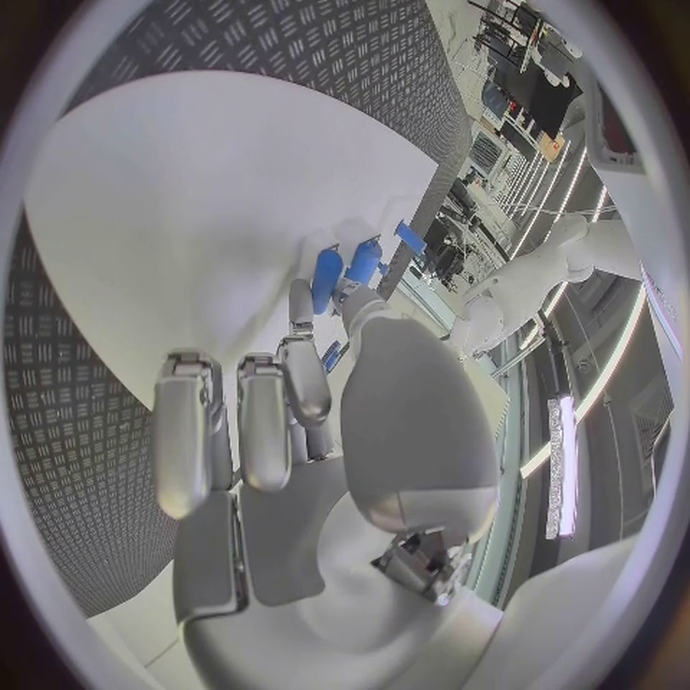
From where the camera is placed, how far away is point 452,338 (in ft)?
1.20

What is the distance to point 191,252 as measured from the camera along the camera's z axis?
2.37 inches

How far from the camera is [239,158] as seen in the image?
0.175 ft

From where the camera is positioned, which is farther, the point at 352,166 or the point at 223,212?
the point at 352,166

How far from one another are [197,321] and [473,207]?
2.833 feet

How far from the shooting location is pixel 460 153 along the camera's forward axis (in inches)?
12.44

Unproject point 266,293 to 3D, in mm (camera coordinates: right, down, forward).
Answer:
(-45, -25, 115)

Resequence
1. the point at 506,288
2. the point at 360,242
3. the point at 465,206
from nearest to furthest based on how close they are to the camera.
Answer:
1. the point at 360,242
2. the point at 506,288
3. the point at 465,206

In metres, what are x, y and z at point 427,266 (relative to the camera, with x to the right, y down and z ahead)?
(0.872, -0.608, 1.731)

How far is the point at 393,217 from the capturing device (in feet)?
0.69

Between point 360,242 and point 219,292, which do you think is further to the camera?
point 360,242

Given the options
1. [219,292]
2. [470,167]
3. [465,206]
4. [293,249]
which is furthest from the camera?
[470,167]

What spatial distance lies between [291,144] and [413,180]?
0.19 m

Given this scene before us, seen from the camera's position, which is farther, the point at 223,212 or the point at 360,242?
the point at 360,242

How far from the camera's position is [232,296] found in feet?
0.30

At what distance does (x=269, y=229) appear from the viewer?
0.09 m

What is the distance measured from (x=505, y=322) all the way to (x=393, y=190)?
1.078 feet

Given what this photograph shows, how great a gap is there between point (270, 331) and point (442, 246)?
186.7 centimetres

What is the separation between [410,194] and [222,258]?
0.24m

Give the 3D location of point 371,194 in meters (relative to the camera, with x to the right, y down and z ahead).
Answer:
(0.027, -0.100, 0.143)

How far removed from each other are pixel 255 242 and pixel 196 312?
0.04m

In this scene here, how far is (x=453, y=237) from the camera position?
4.806 feet

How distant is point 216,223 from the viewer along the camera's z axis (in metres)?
0.06
